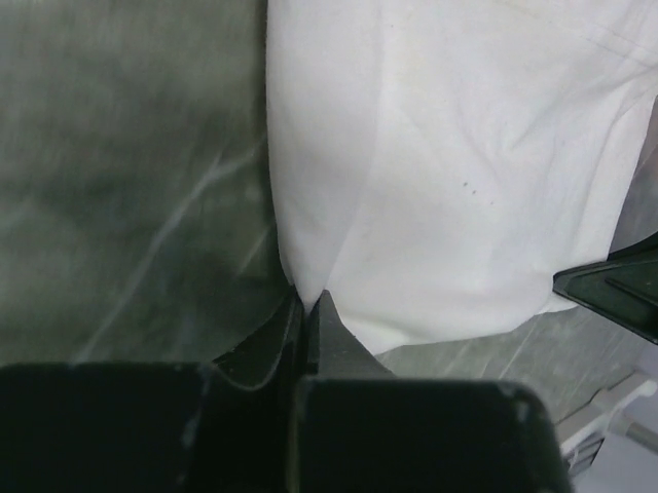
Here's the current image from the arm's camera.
Depth of pixel (x=432, y=127) from the viewer (mm)? Answer: 158mm
Depth reading at pixel (x=108, y=313) (mm)? Answer: 120mm
What's nearer the camera in this picture, pixel (x=410, y=213) or pixel (x=299, y=80)? Answer: pixel (x=299, y=80)
How far into the scene is pixel (x=255, y=345), counting from the camera (mm)? Answer: 91mm
I'm wondering how far pixel (x=157, y=221) is from pixel (x=410, y=213). I need it in mm. Answer: 99mm
Pixel (x=157, y=221) or pixel (x=485, y=200): which one is nearer the camera? Answer: pixel (x=157, y=221)
